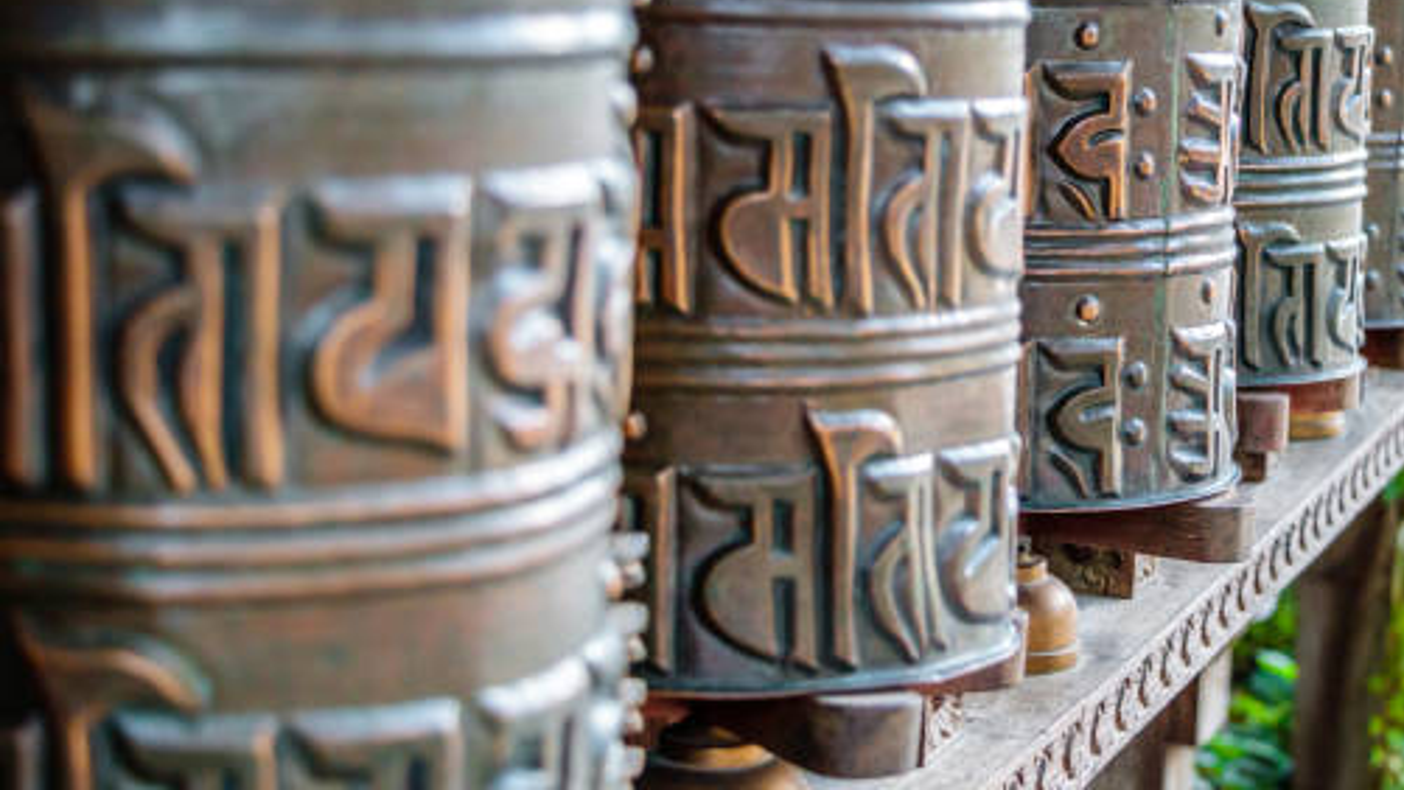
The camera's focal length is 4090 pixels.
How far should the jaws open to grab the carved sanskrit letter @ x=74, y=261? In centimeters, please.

4.5 cm

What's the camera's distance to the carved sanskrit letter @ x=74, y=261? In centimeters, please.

127.4 cm

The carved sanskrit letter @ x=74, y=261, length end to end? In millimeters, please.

118 mm

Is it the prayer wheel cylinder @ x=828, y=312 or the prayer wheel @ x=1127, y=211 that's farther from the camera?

the prayer wheel

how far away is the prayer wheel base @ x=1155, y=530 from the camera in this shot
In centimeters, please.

208.8 cm

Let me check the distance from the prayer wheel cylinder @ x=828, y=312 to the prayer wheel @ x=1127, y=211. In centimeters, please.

39.7 cm

